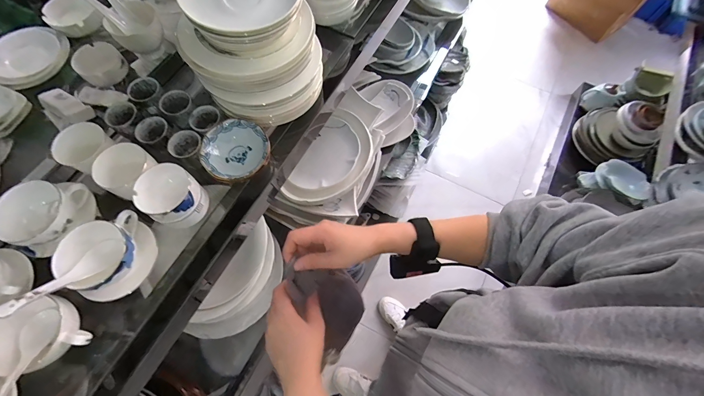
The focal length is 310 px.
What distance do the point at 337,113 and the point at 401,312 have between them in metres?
0.872

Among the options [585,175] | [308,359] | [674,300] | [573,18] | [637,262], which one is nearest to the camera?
[674,300]

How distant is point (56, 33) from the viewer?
573 mm

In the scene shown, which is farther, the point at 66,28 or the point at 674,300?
the point at 66,28

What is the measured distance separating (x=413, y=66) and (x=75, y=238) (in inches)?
38.40

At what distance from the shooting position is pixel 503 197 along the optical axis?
1523 millimetres

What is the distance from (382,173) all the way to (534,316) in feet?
2.941

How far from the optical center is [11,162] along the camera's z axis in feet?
1.705

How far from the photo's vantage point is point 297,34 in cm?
45.7

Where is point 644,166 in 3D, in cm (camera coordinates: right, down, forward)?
(134.9, -14.5, 141.2)

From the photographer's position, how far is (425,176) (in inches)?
57.12

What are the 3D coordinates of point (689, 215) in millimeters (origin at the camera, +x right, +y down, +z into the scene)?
(241, 12, 218)

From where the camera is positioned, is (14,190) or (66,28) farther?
(66,28)

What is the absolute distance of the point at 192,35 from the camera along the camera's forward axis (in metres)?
0.408

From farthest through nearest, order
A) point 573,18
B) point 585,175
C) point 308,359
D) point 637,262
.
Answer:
point 573,18 > point 585,175 > point 308,359 > point 637,262

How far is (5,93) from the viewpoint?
499 mm

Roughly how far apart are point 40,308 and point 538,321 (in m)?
0.581

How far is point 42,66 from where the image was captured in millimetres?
569

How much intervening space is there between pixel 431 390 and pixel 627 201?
142.3 cm

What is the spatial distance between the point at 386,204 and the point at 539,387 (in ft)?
3.352

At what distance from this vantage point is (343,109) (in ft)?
2.426

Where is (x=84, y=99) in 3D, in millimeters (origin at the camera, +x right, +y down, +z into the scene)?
(-466, -172, 533)
